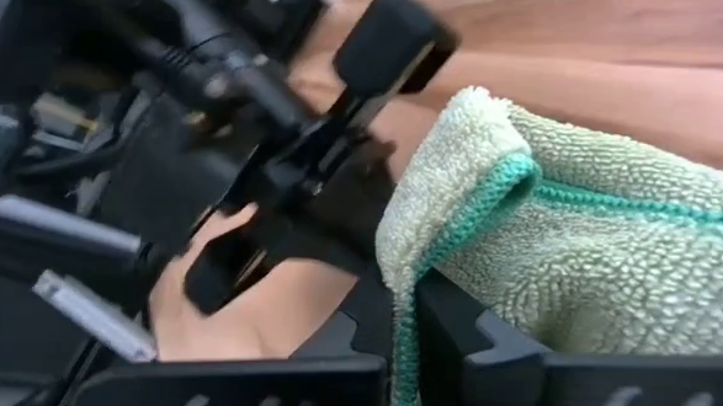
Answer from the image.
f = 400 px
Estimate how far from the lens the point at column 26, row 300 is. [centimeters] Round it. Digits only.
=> 44
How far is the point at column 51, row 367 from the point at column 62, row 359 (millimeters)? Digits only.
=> 13
